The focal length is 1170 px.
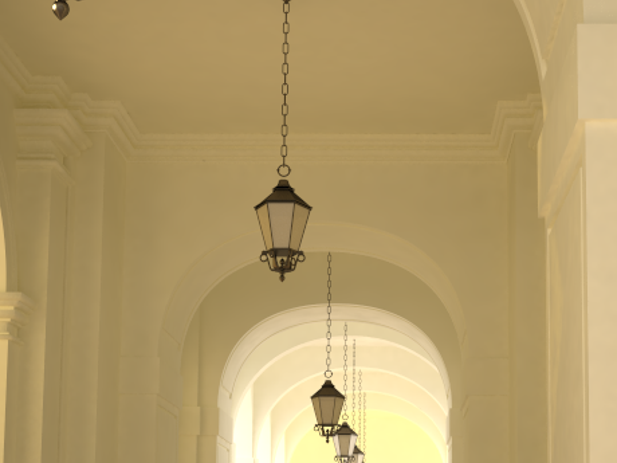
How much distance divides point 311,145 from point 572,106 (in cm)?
887

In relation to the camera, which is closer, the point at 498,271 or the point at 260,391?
the point at 498,271

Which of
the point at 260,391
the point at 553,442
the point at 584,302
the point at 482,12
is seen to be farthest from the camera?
the point at 260,391

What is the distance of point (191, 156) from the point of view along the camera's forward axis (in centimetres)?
1422

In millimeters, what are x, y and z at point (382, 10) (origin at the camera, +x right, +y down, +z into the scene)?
(682, -1949, 11011)

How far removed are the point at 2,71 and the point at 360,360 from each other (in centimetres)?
1628

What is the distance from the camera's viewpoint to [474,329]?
13.5 m

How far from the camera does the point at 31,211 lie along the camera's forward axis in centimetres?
1237

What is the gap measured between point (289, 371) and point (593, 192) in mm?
22495

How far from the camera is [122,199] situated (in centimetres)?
1408

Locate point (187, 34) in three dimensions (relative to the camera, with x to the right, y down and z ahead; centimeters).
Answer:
(-112, -181, 1163)

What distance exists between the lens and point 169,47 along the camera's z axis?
11.9 m

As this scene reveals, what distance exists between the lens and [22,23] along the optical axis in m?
11.5

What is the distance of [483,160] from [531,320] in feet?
7.72

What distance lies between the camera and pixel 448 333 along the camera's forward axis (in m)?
18.0

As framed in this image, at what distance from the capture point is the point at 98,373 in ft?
41.6

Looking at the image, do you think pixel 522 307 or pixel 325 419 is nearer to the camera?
pixel 522 307

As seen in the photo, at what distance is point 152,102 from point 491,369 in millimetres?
4762

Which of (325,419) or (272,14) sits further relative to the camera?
(325,419)

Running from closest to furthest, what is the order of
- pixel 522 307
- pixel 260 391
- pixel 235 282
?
pixel 522 307
pixel 235 282
pixel 260 391

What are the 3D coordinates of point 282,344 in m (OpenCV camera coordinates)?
(-0.53, 2.24, 23.51)

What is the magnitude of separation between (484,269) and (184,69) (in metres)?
4.06

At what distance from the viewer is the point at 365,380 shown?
30859 mm
